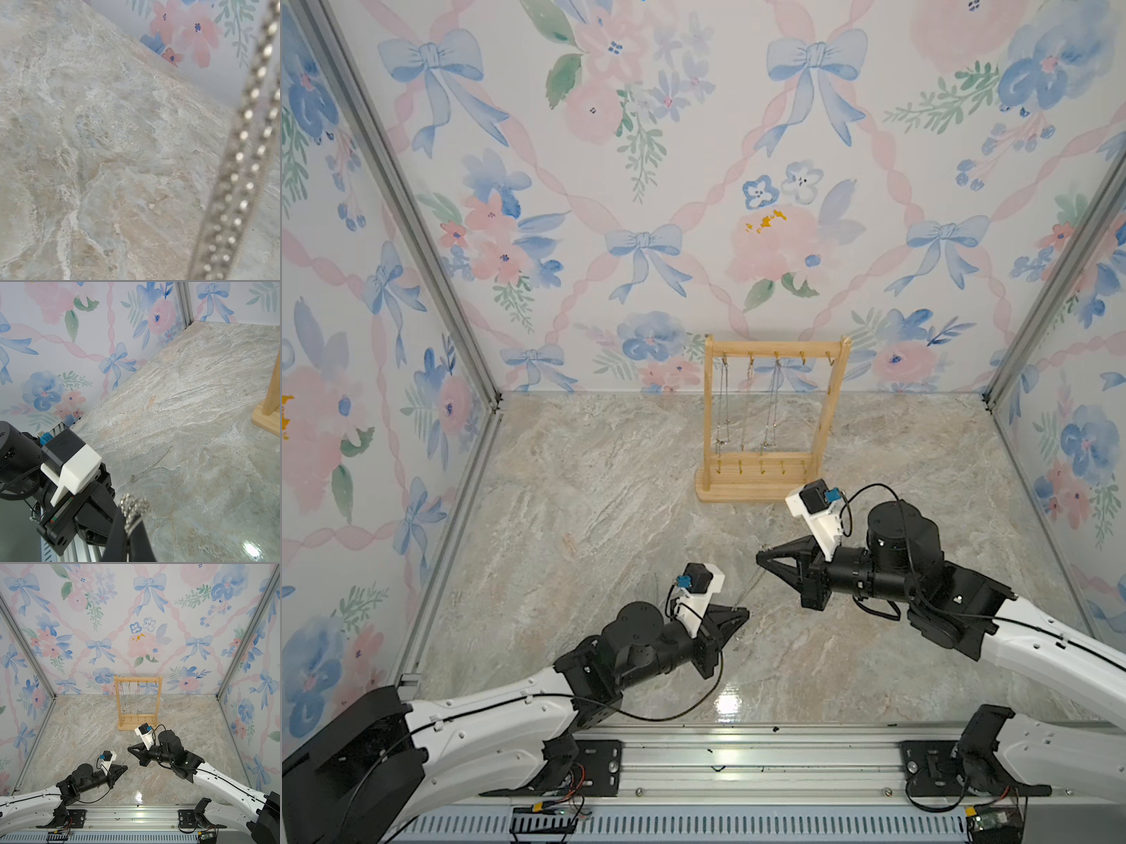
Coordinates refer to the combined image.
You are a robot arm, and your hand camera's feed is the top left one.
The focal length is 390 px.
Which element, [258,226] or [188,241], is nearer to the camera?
[188,241]

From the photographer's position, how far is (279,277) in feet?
1.20

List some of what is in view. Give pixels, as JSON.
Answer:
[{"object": "chain", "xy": [241, 150]}]

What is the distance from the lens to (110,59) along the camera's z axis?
60.5 centimetres

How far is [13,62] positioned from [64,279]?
0.972 feet

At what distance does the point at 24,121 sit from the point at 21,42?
0.17 metres

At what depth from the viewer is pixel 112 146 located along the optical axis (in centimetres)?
43.0

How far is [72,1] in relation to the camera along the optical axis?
72.8 cm

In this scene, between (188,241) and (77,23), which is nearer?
(188,241)

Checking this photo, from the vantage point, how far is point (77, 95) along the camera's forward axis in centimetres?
48.7

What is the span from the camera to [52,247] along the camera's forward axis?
291 mm

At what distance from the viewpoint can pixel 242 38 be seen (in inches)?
26.54

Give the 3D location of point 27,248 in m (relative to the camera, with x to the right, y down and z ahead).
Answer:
(-0.084, 0.076, 0.282)

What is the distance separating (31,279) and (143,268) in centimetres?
9.2

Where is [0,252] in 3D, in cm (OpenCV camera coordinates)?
(-10.0, 7.6, 27.0)

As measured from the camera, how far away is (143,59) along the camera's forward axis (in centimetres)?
65.6

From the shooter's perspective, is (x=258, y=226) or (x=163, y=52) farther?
(x=163, y=52)

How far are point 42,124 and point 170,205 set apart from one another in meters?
0.15
